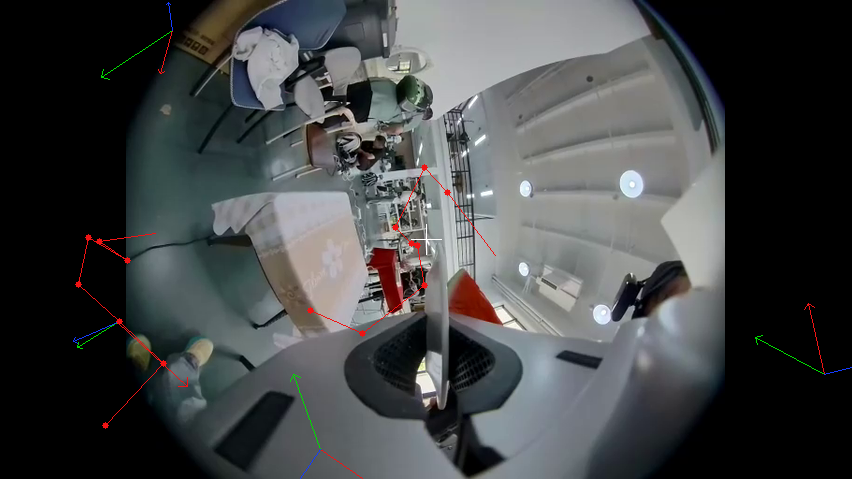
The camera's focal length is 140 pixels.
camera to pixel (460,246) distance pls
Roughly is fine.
579 cm
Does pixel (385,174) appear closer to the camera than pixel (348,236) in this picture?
No
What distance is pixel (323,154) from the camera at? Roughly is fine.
90 cm
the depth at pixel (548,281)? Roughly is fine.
345 cm
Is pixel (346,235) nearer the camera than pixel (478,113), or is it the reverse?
Pixel (346,235)
